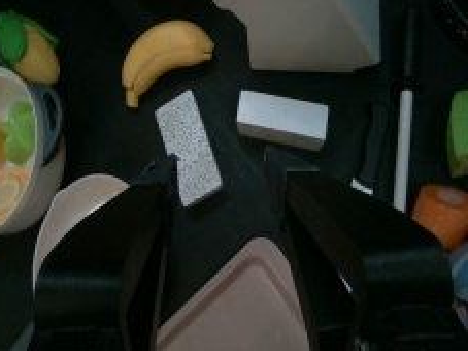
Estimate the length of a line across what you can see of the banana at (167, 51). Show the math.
Real size ≈ 8.6 cm
Edge pixels: (122, 82), (201, 29)
Size in the image = √((201 - 122)² + (82 - 29)²) = 95 px
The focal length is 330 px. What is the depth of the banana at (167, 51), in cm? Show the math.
Depth = focal length × real size / size in the image = 330 × 8.6 / 95 = 29.9 cm
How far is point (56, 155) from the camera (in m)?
0.299
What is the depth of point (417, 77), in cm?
26.1
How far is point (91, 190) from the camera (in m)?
0.298
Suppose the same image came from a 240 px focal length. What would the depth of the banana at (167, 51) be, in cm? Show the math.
Depth = focal length × real size / size in the image = 240 × 8.6 / 95 = 21.7 cm
